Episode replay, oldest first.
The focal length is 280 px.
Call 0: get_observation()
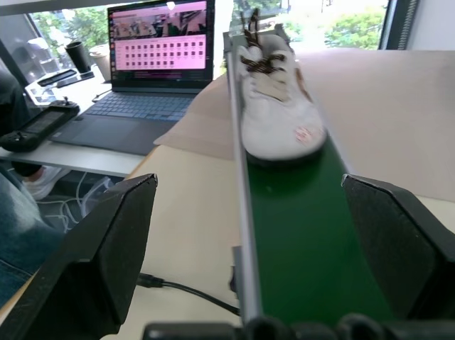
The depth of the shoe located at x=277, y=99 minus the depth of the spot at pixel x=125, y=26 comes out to -556 millimetres.
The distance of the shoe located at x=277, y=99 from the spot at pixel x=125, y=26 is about 731 millimetres.
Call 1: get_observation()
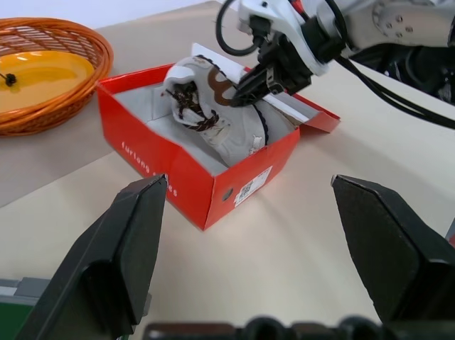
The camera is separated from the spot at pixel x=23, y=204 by 303 millimetres.
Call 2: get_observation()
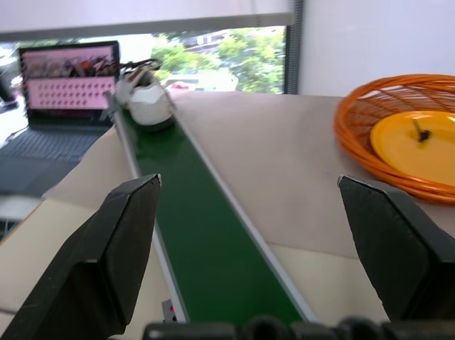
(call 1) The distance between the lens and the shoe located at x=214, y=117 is 333 millimetres.
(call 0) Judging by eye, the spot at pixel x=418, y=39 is 799 millimetres from the camera.
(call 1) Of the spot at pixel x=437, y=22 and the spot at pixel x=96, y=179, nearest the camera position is the spot at pixel x=437, y=22.
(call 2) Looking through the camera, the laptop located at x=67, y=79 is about 782 millimetres away.
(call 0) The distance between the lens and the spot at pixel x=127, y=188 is 83 millimetres.
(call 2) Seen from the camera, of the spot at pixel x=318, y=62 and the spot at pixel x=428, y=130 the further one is the spot at pixel x=318, y=62.
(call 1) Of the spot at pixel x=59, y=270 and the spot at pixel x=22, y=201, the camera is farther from the spot at pixel x=22, y=201.
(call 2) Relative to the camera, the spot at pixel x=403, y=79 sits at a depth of 442 millimetres.
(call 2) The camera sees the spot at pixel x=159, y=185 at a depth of 107 millimetres.
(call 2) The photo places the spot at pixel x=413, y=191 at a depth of 292 millimetres.
